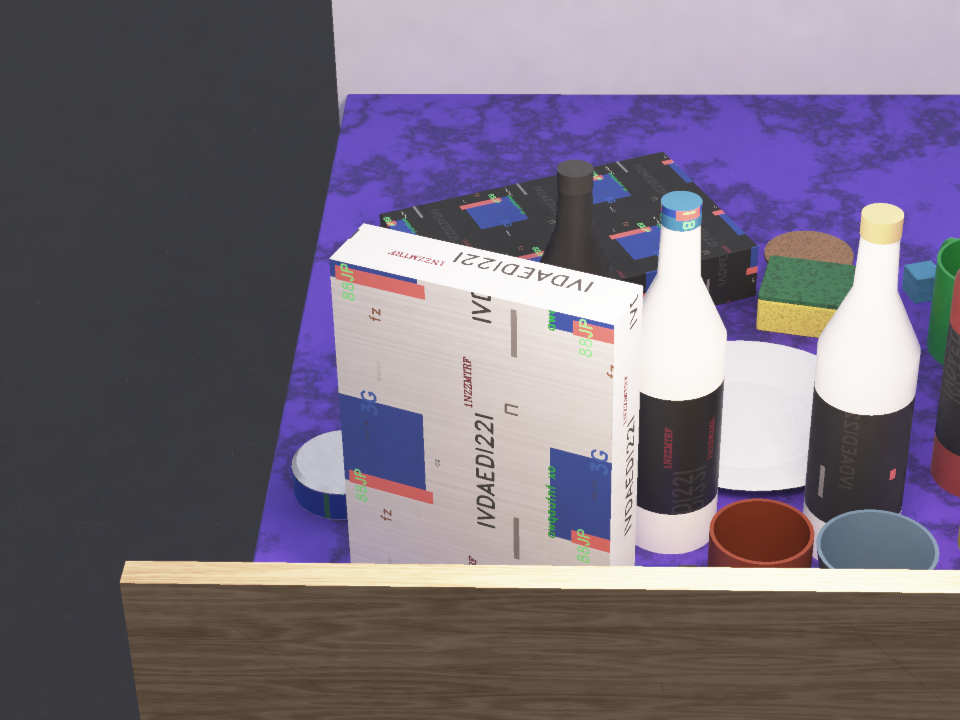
Can you tell me which is farther away, the cube at 919,281 or the bottle at 679,390?
The cube
What is the depth value of pixel 421,150?
2.21 m
Which is more close to camera, pixel 817,262 or the box at 484,405?
The box at 484,405
